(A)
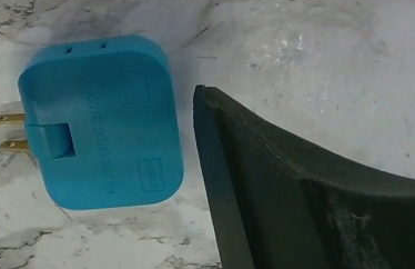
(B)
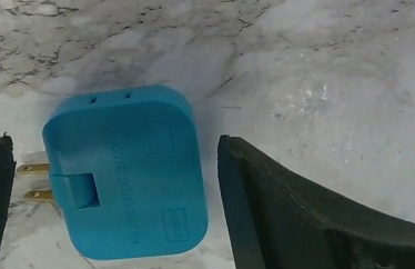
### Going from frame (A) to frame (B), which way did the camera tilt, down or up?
up

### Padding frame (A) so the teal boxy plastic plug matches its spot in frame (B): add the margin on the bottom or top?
top

